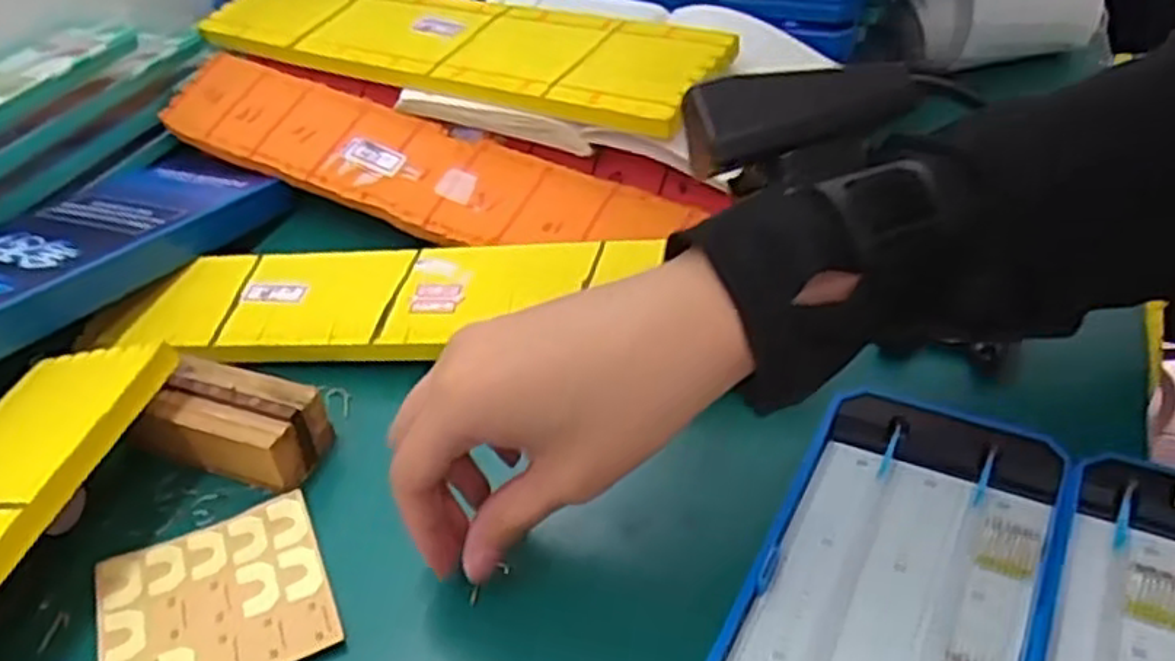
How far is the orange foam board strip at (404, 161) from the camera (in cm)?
50.0
